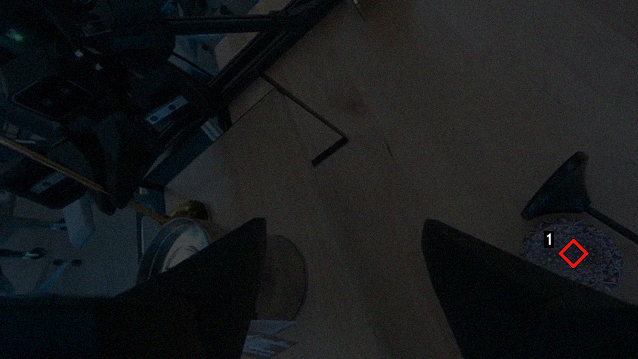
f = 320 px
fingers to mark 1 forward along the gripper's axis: 4 inches
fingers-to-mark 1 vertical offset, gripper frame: Down by 3 inches
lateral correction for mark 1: Right
